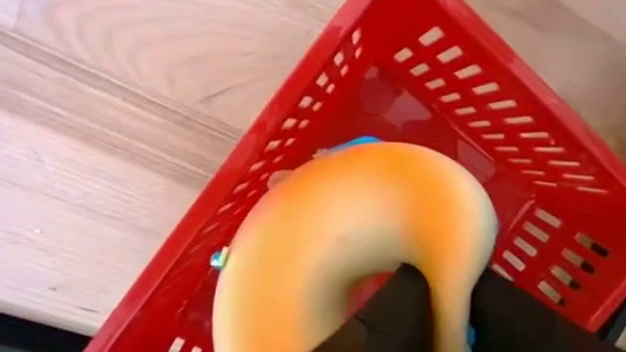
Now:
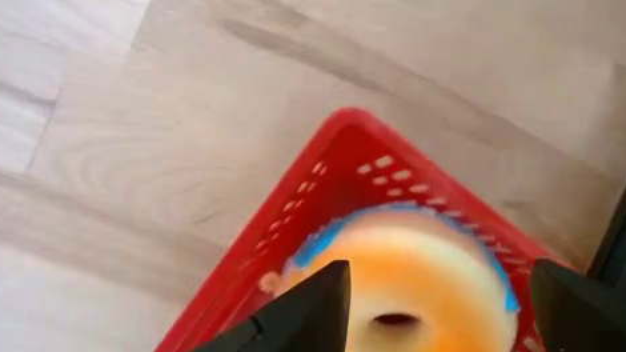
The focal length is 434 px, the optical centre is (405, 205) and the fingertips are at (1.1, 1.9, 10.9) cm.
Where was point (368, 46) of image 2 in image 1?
out of view
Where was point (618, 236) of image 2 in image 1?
out of view
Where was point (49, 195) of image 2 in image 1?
[43, 53]
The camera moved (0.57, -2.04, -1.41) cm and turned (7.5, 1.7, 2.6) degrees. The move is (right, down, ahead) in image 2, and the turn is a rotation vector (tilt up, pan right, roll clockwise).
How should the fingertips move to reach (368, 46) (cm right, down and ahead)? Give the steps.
Match in image 1: out of view, so can't triangulate
Depth ≈ 16.3 cm
Right of the camera = (x - centre x) * depth / focal length = (368 - 405) * 16.3 / 434 = -1.4 cm
Down from the camera = (y - centre y) * depth / focal length = (46 - 205) * 16.3 / 434 = -6.0 cm
Offset = (right, down, depth) - fingertips = (-1.4, -6.0, 16.3) - (1.1, 1.9, 10.9) = (-2.5, -7.9, 5.4) cm
Between the fingers? no
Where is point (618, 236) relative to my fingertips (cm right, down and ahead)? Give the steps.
Match in image 1: out of view, so can't triangulate
Depth ≈ 19.1 cm
Right of the camera = (x - centre x) * depth / focal length = (618 - 405) * 19.1 / 434 = 9.4 cm
Down from the camera = (y - centre y) * depth / focal length = (236 - 205) * 19.1 / 434 = 1.4 cm
Offset = (right, down, depth) - fingertips = (9.4, 1.4, 19.1) - (1.1, 1.9, 10.9) = (8.3, -0.5, 8.2) cm
Between the fingers? no
